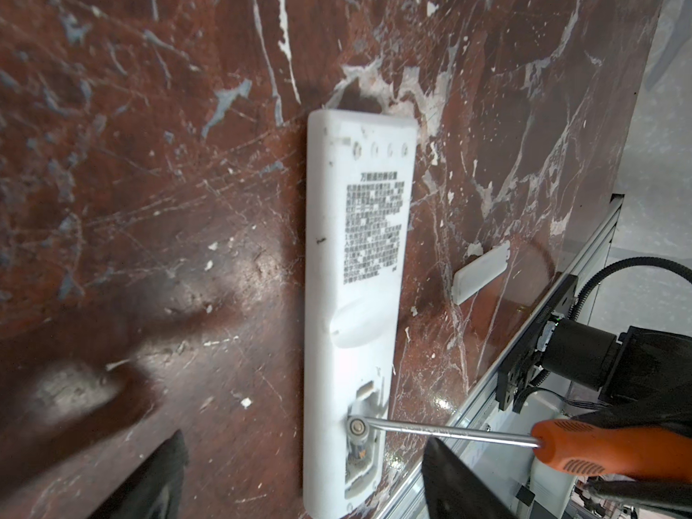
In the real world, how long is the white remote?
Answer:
17 cm
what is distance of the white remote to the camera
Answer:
11 cm
